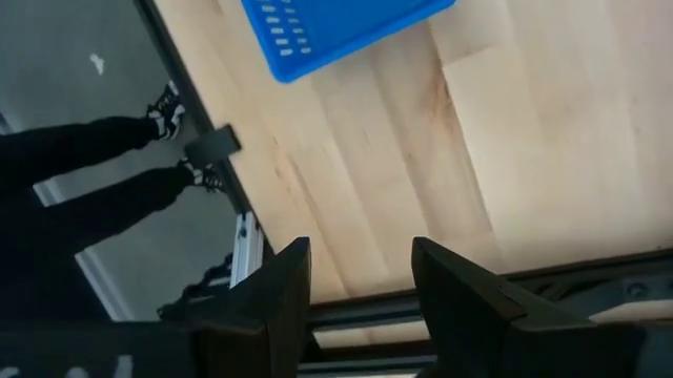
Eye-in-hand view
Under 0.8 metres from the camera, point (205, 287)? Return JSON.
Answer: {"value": true}
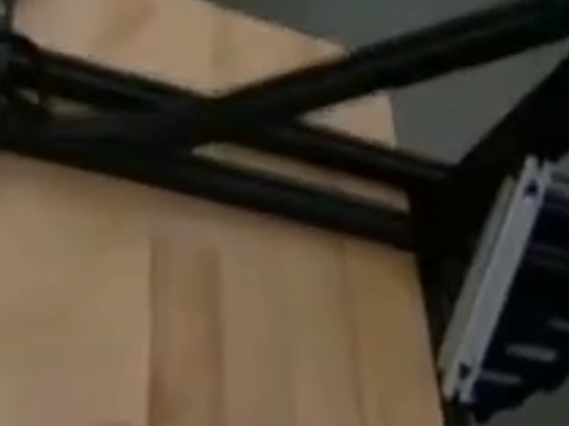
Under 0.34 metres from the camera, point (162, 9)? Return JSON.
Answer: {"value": false}
